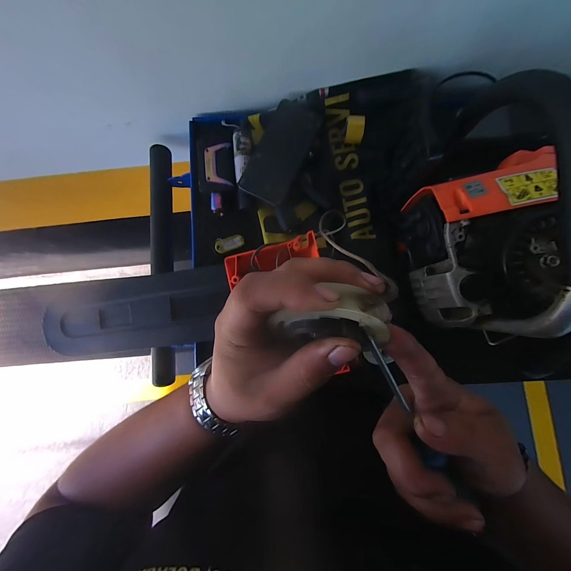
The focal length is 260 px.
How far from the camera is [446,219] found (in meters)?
0.29

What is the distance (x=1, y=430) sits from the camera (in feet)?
4.60

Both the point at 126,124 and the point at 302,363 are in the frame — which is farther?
the point at 126,124

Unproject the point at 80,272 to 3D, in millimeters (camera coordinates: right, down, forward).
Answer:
(-1146, -73, 1450)

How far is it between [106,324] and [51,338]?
8.1cm

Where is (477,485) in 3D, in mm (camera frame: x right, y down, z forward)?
(122, 127, 162)

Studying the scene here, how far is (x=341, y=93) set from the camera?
1.364ft

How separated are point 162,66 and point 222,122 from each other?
1.720ft

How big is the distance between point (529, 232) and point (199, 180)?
427mm

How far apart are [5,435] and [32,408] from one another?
170mm

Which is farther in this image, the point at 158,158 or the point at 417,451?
the point at 158,158

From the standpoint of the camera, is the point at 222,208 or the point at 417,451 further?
the point at 222,208

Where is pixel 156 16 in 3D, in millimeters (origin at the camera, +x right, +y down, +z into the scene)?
(-337, -705, 698)

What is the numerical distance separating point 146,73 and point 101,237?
34.78 inches

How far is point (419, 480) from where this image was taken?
15.1 cm

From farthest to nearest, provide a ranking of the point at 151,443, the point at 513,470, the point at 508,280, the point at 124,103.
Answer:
the point at 124,103
the point at 151,443
the point at 508,280
the point at 513,470

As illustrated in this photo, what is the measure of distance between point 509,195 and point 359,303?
0.27 m

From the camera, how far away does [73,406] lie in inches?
62.26

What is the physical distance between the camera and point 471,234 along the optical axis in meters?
0.29

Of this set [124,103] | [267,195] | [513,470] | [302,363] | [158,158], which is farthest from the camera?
[124,103]

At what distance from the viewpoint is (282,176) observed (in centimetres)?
40.7

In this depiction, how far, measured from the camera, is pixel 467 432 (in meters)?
0.15

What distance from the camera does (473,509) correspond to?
0.15m
